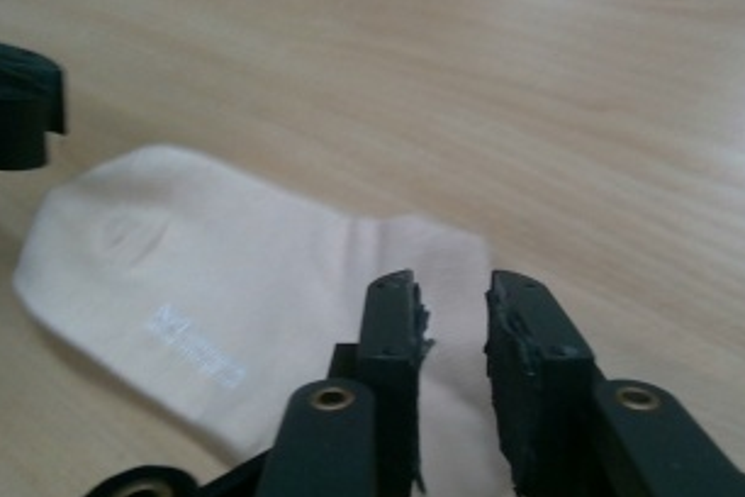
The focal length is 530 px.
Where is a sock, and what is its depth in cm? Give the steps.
Pixel: (193, 274)
Edges: (214, 439), (377, 220)
Span in pixels = √((377 - 214)² + (439 - 220)²) = 273 px
Actual span ≈ 9.2 cm
Distance from the camera = focal length × actual span / span in pixels = 530 × 9.2 / 273 = 17.9 cm
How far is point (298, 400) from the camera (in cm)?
7.0
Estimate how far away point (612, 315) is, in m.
0.167
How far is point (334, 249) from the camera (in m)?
0.189
